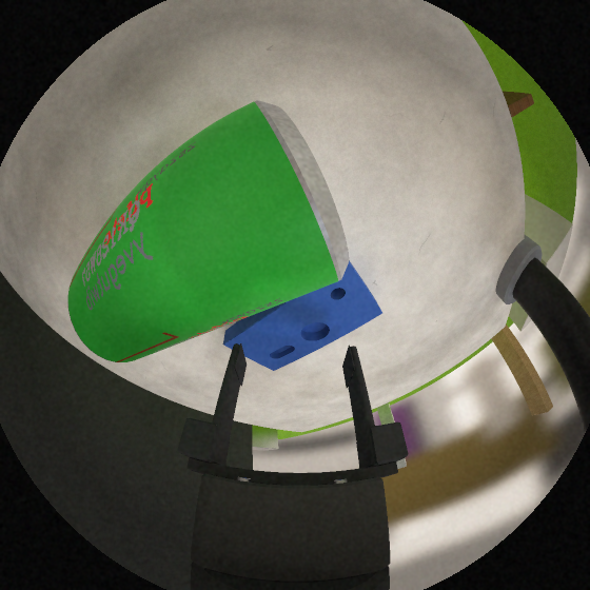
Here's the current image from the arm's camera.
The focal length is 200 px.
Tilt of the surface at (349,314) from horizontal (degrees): 0
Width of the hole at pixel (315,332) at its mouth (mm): 21
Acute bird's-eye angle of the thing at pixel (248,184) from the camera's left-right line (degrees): 24
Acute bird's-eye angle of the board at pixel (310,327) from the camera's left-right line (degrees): 39
